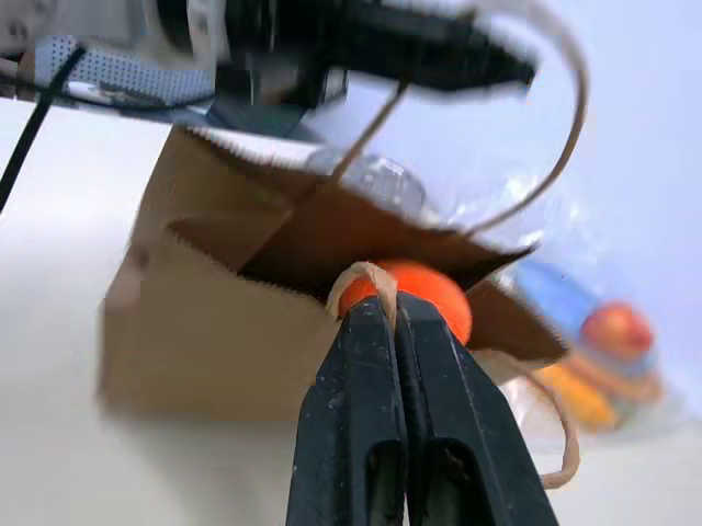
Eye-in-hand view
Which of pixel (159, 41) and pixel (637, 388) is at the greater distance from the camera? pixel (637, 388)
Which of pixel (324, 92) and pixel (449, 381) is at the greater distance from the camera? pixel (324, 92)
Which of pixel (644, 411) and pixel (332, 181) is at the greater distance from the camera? pixel (644, 411)
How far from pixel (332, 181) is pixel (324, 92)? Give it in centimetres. 3.7
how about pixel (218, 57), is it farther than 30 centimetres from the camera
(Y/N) N
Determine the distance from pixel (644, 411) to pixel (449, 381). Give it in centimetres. 54.0
